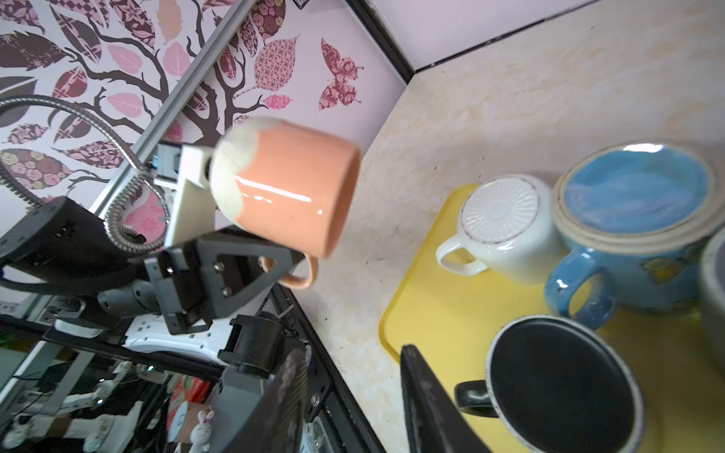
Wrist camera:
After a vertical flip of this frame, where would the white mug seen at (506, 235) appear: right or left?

Right

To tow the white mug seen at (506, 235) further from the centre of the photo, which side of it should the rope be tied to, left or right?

Right

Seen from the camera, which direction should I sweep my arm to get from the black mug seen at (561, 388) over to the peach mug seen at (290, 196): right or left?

Left

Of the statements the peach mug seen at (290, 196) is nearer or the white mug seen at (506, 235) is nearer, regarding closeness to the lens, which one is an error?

The white mug is nearer

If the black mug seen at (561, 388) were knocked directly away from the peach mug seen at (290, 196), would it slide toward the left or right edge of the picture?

Right

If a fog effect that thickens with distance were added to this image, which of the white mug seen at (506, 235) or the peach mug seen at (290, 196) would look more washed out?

The white mug

